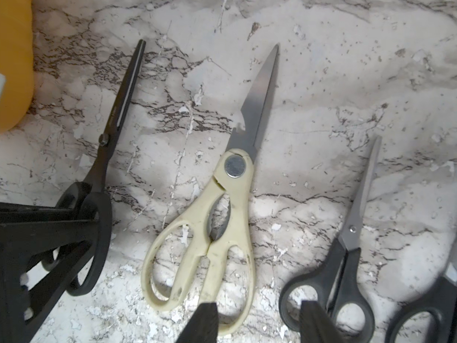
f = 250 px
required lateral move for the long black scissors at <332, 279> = right
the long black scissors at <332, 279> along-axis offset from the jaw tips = 6.0 cm
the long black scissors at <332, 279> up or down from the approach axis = down
